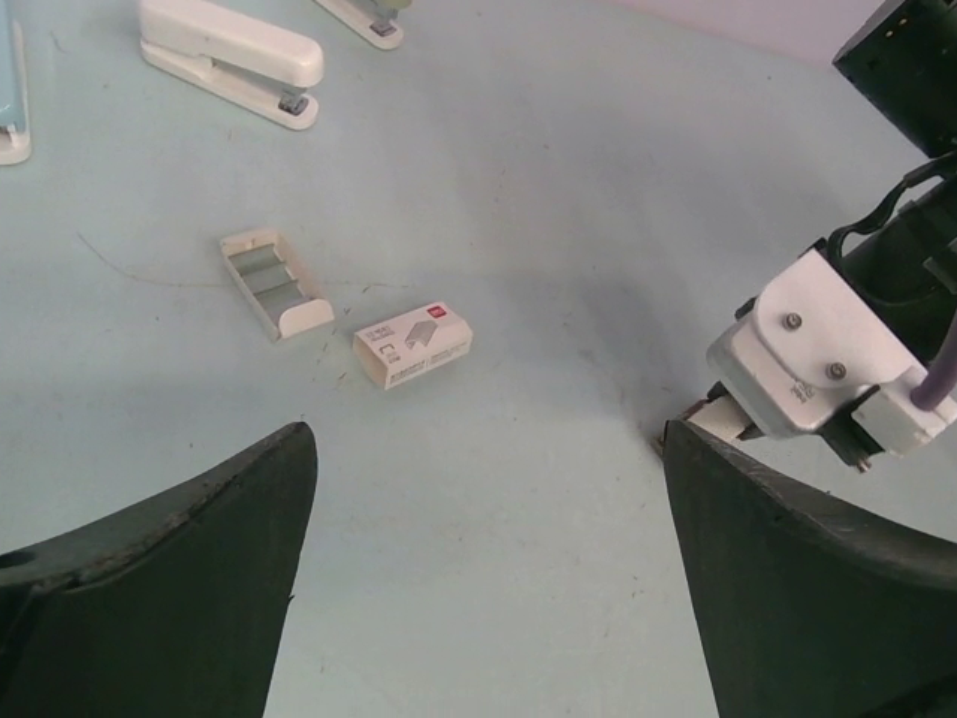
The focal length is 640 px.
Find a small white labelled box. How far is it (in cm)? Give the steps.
Location: (419, 340)
Edges: (363, 364), (463, 321)
Size in the image = sqrt((463 - 363)^2 + (364 - 321)^2) = 109 px
Actual size ≈ 5.6 cm
Distance = focal length * actual size / size in the image = 640 * 5.6 / 109 = 32.9 cm
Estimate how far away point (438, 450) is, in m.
0.319
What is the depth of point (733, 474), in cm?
10.8
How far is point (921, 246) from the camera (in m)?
0.243
